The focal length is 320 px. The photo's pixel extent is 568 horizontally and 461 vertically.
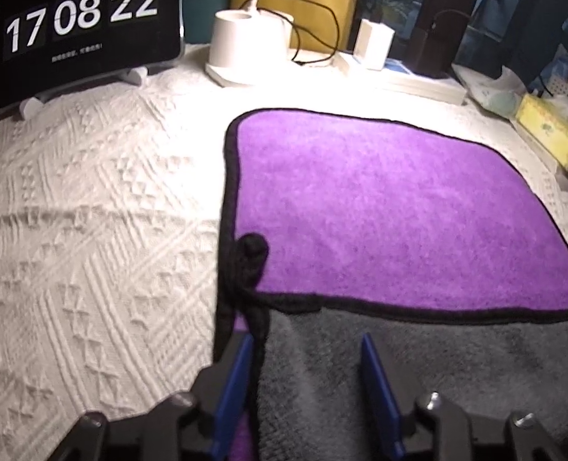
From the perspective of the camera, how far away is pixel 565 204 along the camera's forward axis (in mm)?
268

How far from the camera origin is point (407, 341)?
132 millimetres

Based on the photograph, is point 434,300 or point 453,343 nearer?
point 453,343

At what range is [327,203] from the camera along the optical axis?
0.195 m

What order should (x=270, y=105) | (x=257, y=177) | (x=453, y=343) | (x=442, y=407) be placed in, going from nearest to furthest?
(x=442, y=407), (x=453, y=343), (x=257, y=177), (x=270, y=105)

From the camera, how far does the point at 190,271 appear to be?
0.506 feet

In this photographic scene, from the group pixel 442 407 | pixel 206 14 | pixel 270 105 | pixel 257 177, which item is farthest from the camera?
pixel 206 14

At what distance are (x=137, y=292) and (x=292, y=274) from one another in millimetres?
79

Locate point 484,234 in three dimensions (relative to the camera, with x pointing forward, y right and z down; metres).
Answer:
(0.197, 0.145, -0.001)

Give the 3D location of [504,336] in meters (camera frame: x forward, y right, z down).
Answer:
(0.136, 0.122, 0.056)

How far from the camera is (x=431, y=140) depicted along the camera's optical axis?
0.280 meters

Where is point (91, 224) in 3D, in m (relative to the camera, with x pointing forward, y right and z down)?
(0.165, -0.116, -0.006)

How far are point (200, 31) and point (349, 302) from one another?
1.364 ft

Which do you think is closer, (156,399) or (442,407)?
(442,407)

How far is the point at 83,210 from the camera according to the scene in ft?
0.560

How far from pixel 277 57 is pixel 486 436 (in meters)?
0.383

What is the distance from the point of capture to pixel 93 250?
0.154 metres

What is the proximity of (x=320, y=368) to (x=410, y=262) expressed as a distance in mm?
90

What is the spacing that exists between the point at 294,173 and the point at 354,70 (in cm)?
22.3

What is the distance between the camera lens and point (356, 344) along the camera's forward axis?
0.403 feet

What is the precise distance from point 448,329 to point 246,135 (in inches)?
7.66

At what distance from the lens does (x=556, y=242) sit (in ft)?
0.683

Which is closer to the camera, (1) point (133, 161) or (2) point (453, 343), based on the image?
(2) point (453, 343)
